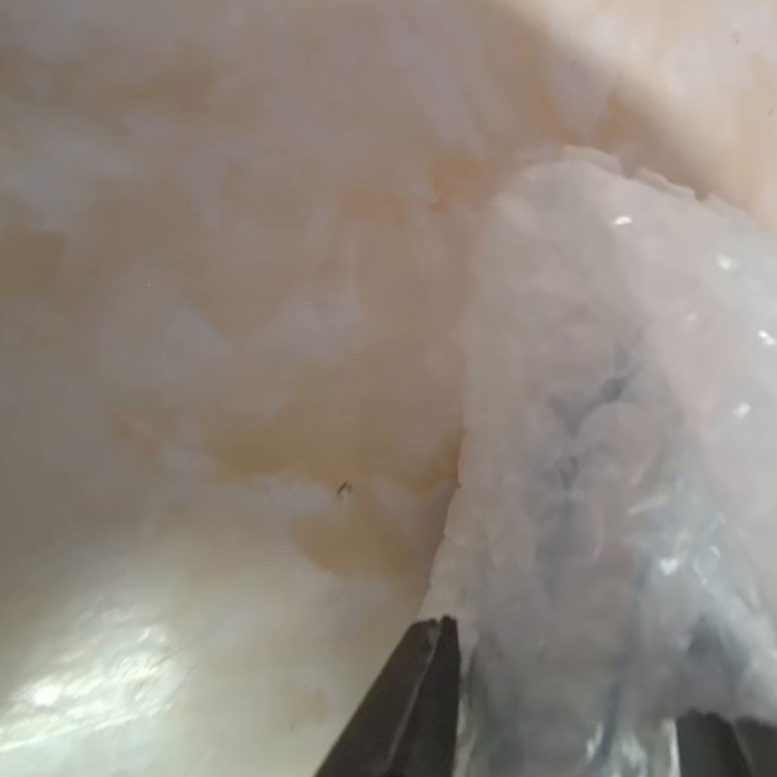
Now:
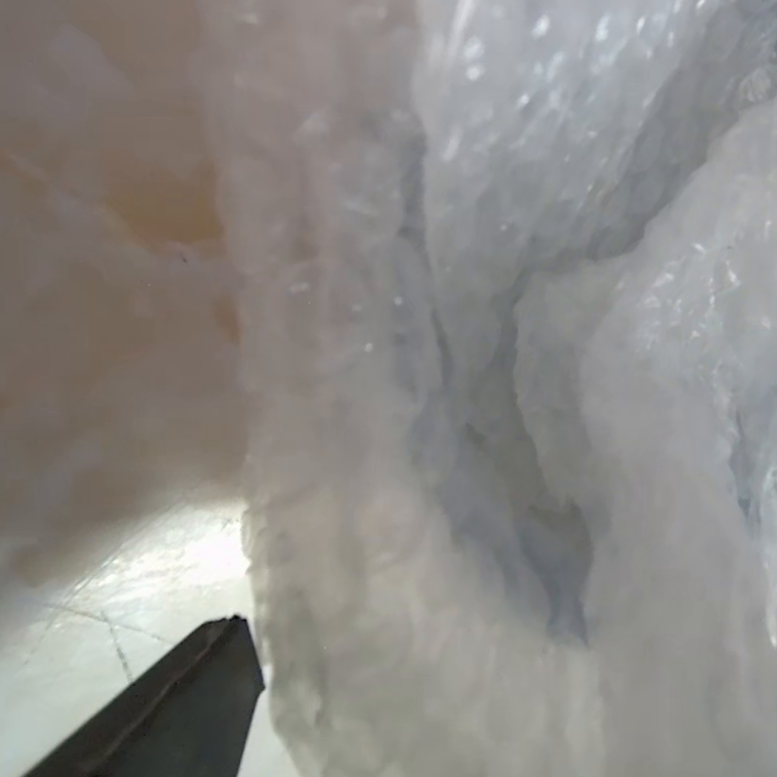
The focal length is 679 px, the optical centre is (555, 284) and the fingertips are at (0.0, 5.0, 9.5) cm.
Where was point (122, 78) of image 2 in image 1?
[226, 342]
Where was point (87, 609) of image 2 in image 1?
out of view
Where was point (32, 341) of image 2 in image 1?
[141, 580]
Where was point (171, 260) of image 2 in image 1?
[257, 491]
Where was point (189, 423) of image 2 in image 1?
[265, 638]
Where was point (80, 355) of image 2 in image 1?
[178, 587]
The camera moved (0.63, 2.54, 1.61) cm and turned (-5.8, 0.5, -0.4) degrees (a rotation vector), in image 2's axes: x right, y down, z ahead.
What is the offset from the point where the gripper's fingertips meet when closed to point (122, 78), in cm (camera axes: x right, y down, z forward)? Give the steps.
Same point in image 1: (226, 342)
Lens distortion: small, but non-square pixels can throw off triangulation
Depth by eye ≈ 10.0 cm
Right of the camera ≈ -6.4 cm
Down from the camera ≈ -2.8 cm
Offset = (right, down, depth) − fingertips = (-6.4, -2.8, 10.0) − (0.0, 5.0, 9.5) = (-6.4, -7.8, 0.5) cm
Would closing now pinch that exact spot? no
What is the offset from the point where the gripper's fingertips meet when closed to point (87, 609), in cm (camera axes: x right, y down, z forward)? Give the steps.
Same point in image 1: out of view, so can't triangulate
Depth by eye ≈ 10.6 cm
Right of the camera ≈ -7.4 cm
Down from the camera ≈ 4.8 cm
Offset = (right, down, depth) − fingertips = (-7.4, 4.8, 10.6) − (0.0, 5.0, 9.5) = (-7.4, -0.2, 1.1) cm
Would closing now pinch that exact spot? no
